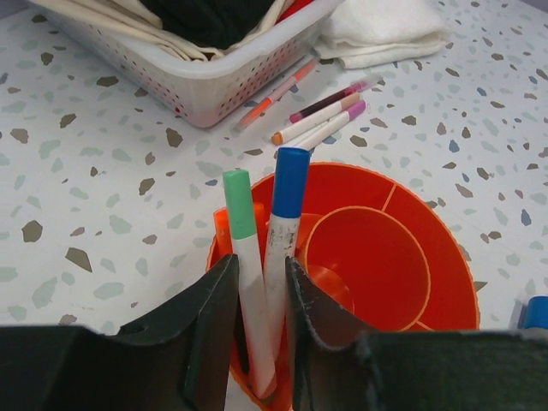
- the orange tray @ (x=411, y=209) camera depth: 21.1 cm
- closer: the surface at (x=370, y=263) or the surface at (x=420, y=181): The surface at (x=370, y=263)
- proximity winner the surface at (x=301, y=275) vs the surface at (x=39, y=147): The surface at (x=301, y=275)
